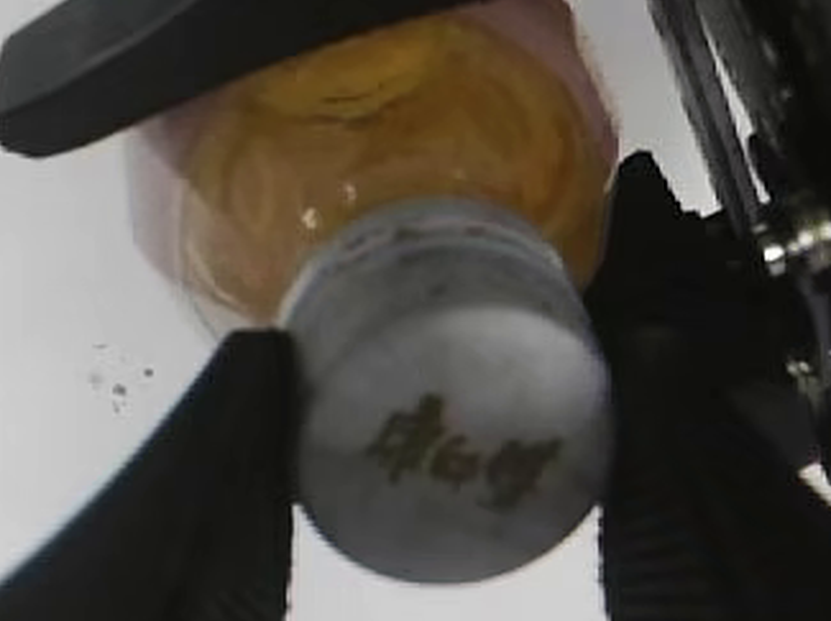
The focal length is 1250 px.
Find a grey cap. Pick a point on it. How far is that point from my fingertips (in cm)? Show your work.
Where the fingertips would meet: at (454, 436), depth ≈ 12.1 cm
Grey cap: at (448, 425), depth ≈ 10.8 cm
Ahead = object depth - fingertip depth = 10.8 - 12.1 = -1.3 cm
Right of the fingertips ≈ 0.0 cm
Down from the fingertips ≈ -0.4 cm
Straight-line distance = √(ahead² + right² + down²) = √((-1.3)² + 0.0² + (-0.4)²) = 1.4 cm
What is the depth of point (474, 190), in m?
0.141
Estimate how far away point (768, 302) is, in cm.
17.8
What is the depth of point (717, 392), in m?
0.104
